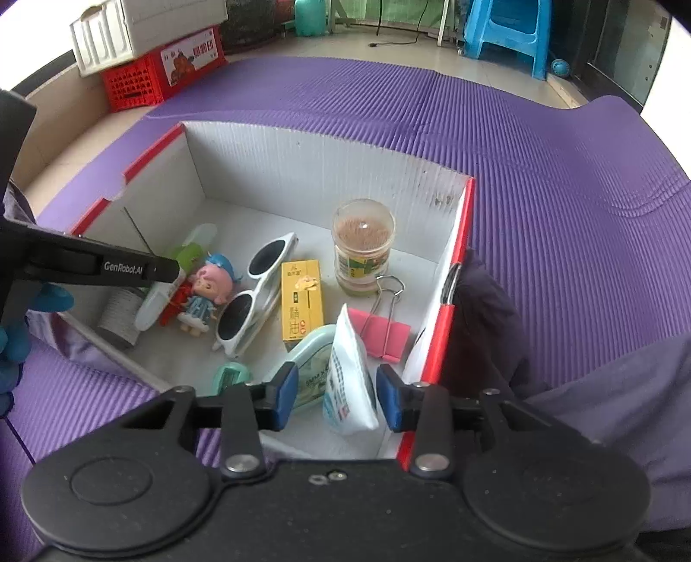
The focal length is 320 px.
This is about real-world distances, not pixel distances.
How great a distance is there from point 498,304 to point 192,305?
0.27 metres

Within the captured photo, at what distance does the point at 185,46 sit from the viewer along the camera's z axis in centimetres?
62.4

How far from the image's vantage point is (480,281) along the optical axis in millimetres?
286

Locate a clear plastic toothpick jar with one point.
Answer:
[364, 247]

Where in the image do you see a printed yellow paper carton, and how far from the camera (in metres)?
(302, 298), 0.250 metres

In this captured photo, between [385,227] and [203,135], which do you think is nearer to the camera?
[385,227]

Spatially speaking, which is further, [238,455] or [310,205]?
[310,205]

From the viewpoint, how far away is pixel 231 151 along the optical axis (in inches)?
11.10

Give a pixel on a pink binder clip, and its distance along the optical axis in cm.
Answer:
[382, 331], 24.9 cm

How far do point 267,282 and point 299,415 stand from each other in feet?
0.37

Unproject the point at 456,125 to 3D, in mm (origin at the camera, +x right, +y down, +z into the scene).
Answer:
(218, -313, 508)

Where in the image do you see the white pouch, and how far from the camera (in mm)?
(348,376), 133 mm

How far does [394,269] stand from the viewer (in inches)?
11.87

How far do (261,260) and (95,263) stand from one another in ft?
0.50

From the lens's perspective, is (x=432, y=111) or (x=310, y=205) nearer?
(x=310, y=205)

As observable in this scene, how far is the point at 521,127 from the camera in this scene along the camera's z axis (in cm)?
53.3

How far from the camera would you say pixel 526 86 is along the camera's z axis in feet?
2.54

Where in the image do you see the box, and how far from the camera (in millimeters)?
[346,173], 261 millimeters

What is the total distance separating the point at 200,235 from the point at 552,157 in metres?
0.61

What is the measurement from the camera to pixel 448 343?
0.850 ft

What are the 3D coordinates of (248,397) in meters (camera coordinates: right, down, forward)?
(-0.026, 0.029, 0.085)

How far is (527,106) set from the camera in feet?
2.02
